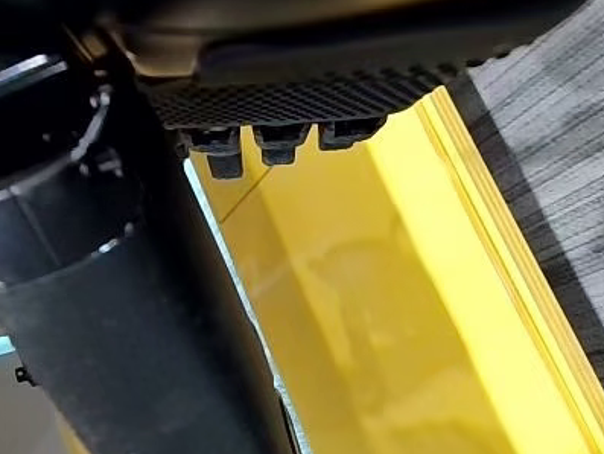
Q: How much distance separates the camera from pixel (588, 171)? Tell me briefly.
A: Estimated at 656mm.
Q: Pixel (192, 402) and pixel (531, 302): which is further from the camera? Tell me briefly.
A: Pixel (531, 302), by depth.
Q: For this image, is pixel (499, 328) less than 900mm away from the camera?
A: Yes
